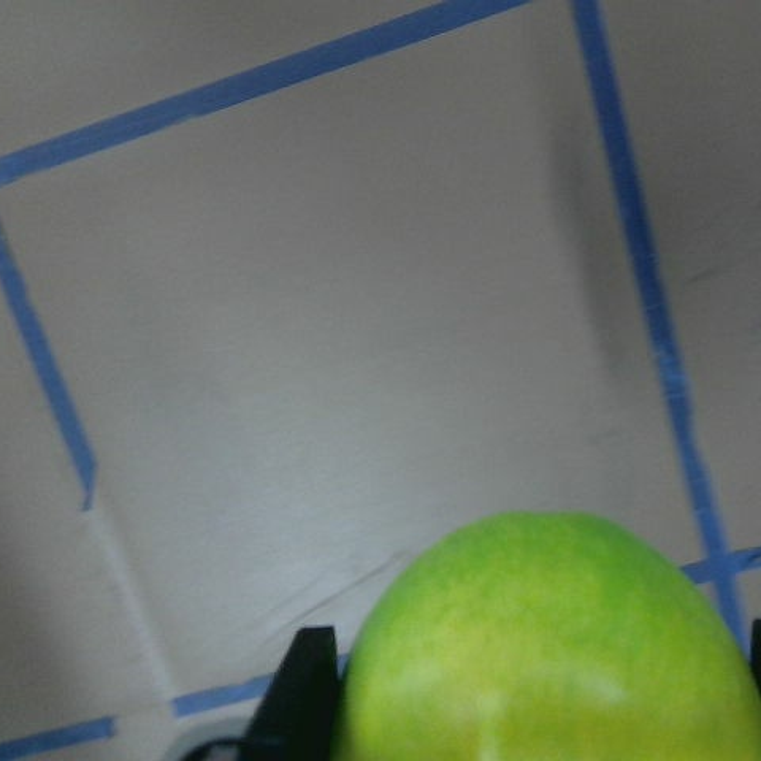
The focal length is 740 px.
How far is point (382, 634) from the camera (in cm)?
12.7
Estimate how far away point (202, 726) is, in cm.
33.4
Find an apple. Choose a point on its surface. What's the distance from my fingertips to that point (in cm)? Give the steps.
Where the fingertips would meet: at (539, 646), depth ≈ 16.0 cm
Apple: at (539, 638), depth ≈ 11.6 cm
Ahead = object depth − fingertip depth = 11.6 − 16.0 = -4.4 cm
Right of the fingertips ≈ -0.3 cm
Down from the fingertips ≈ -1.7 cm
Straight-line distance = √(ahead² + right² + down²) = √((-4.4)² + (-0.3)² + (-1.7)²) = 4.7 cm
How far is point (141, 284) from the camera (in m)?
0.292
